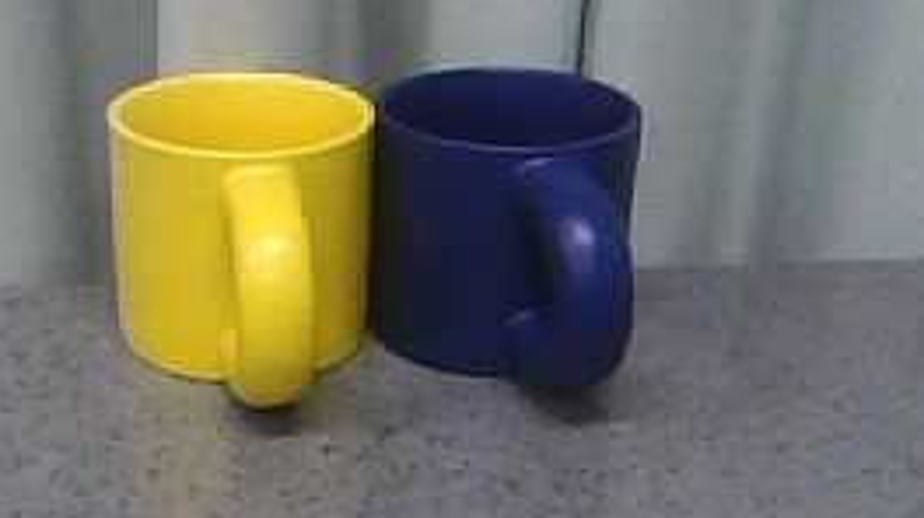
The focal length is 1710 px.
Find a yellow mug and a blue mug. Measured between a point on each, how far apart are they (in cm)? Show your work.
Yellow mug: pixel (243, 169), depth: about 53.2 cm
Blue mug: pixel (498, 166), depth: about 53.8 cm
Difference across the image: about 8.0 cm
Depth difference = 53.8 - 53.2 = 0.6 cm
Distance = sqrt(difference across the image^2 + depth difference^2) = sqrt(8.0^2 + 0.6^2) = 8.0 cm
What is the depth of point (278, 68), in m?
0.61
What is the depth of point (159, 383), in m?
0.58
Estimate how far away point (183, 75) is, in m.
0.61
